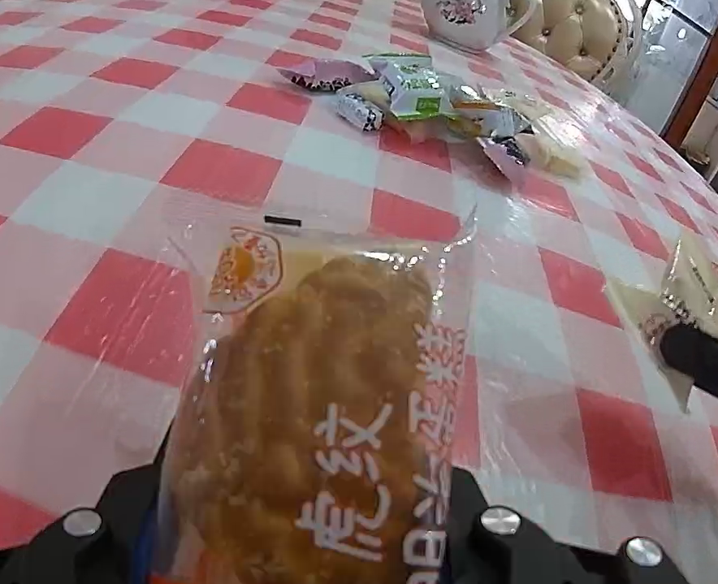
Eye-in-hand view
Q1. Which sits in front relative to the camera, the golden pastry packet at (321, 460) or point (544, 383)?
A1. golden pastry packet at (321, 460)

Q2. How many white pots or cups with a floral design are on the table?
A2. There is one white floral pot or cup on the table.

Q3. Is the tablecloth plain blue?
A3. No, the tablecloth has a red and white checkered pattern.

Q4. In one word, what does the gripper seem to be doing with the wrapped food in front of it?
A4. Grasping

